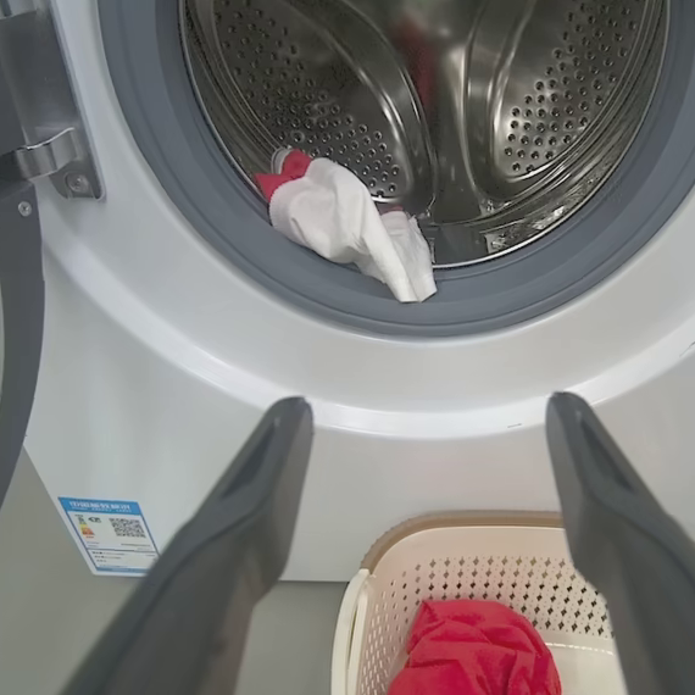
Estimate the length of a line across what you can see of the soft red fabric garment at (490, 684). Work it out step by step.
True span: about 13.4 cm
Edge pixels: (393, 684), (559, 684)
Span in pixels = 559 - 393 = 166 px
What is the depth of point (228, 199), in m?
0.376
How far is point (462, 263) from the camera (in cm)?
43.6
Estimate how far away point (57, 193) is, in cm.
34.8
